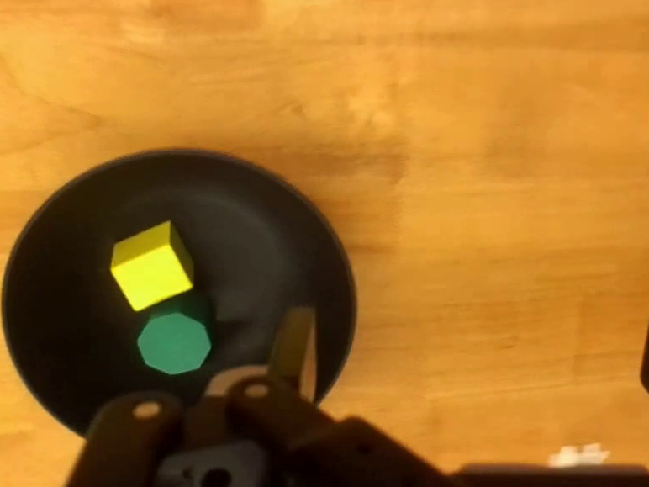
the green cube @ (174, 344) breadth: 3.6 centimetres
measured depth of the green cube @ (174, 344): 34.4 centimetres
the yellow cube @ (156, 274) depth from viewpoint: 32.2 centimetres
